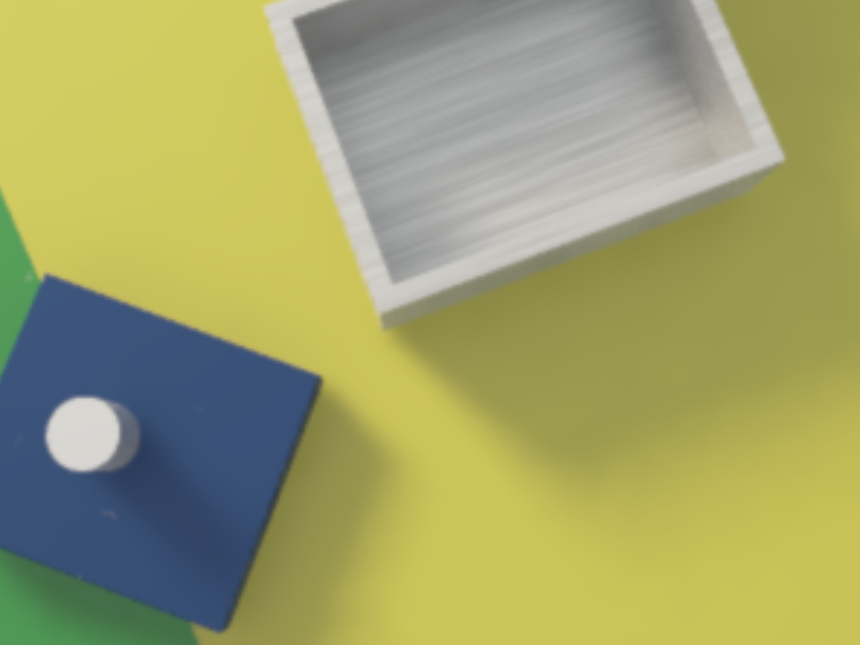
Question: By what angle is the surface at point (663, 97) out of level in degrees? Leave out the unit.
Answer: 0

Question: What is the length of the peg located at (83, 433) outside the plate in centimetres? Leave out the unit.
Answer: 2.1

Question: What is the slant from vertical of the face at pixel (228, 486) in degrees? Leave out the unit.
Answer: 90

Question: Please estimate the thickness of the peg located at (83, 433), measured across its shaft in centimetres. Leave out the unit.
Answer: 1.4

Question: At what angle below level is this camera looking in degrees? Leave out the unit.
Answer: 83

